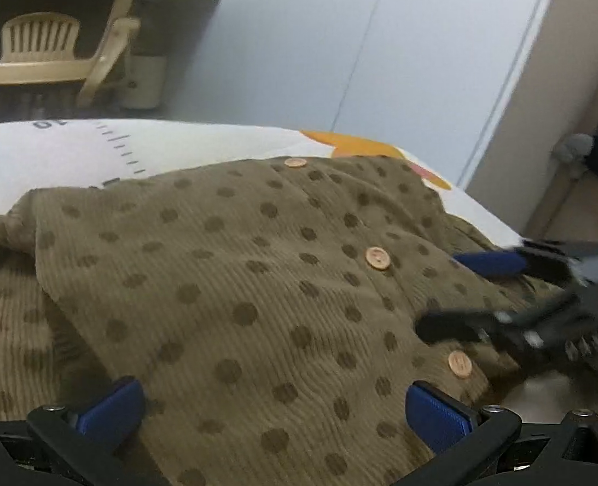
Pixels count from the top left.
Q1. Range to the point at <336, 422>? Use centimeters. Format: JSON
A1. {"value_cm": 14.1}

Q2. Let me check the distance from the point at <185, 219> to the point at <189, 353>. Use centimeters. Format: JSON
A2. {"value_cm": 6.6}

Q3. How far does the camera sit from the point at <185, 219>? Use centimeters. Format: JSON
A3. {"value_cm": 18.2}

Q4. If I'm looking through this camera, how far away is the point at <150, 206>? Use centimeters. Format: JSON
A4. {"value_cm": 18.2}

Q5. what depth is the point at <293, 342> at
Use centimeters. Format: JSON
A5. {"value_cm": 15.3}

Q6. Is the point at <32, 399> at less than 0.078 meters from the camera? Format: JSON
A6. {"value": false}

